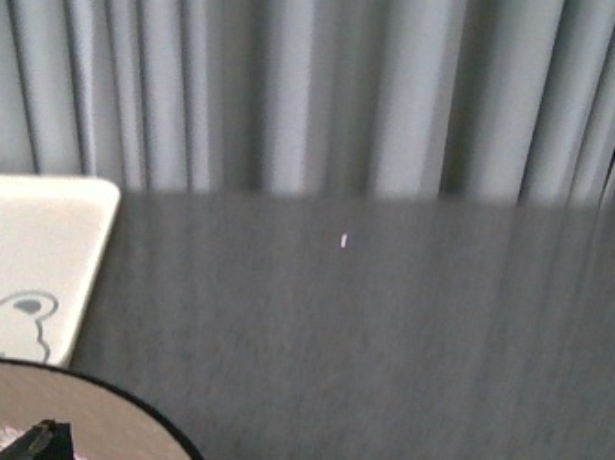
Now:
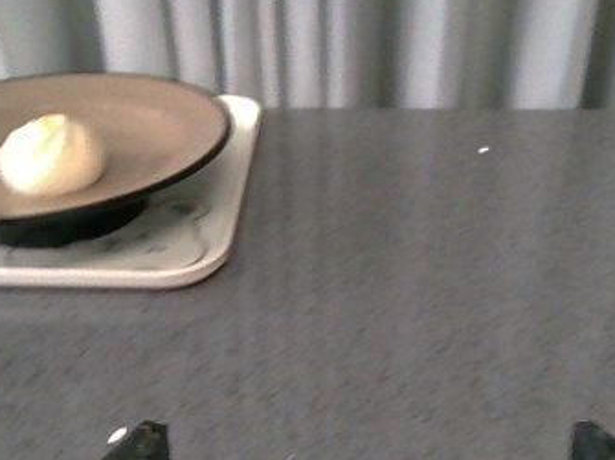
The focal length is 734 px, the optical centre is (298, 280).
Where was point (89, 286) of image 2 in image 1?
out of view
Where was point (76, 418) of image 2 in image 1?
out of view
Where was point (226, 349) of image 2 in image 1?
out of view
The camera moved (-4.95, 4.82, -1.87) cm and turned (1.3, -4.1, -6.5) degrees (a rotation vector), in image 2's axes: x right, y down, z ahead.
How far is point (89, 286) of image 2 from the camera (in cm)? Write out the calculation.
Match in image 1: out of view, so can't triangulate
Depth by eye ≈ 39.1 cm
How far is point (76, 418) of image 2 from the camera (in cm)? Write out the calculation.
Match in image 1: out of view, so can't triangulate
Depth by eye ≈ 30.8 cm
